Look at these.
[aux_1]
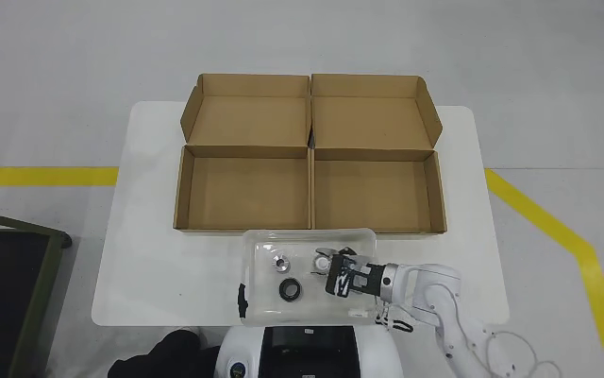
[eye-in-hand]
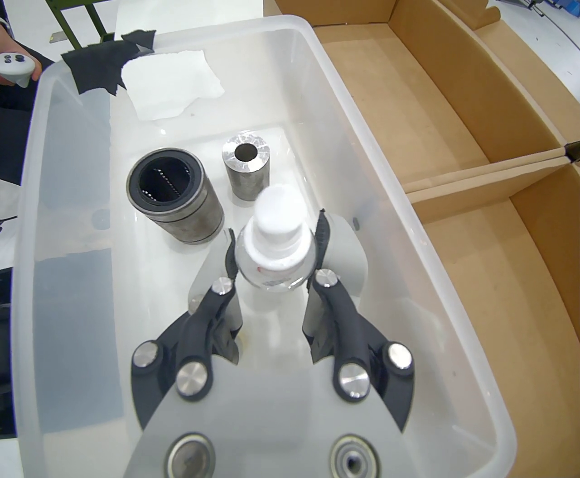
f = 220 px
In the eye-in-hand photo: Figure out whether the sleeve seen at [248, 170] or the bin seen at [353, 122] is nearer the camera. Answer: The bin.
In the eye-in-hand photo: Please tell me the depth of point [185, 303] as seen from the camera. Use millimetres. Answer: 180 millimeters.
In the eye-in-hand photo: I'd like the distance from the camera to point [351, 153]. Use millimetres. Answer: 136 millimeters.
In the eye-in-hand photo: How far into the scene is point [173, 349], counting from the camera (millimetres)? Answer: 72 millimeters.
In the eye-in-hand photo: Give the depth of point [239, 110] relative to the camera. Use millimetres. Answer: 216 millimeters.
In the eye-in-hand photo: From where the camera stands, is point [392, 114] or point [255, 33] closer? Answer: Point [255, 33].
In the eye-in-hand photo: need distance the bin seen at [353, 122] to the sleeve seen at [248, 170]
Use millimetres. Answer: 82 millimeters.
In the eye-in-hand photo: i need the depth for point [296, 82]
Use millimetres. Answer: 188 millimeters.
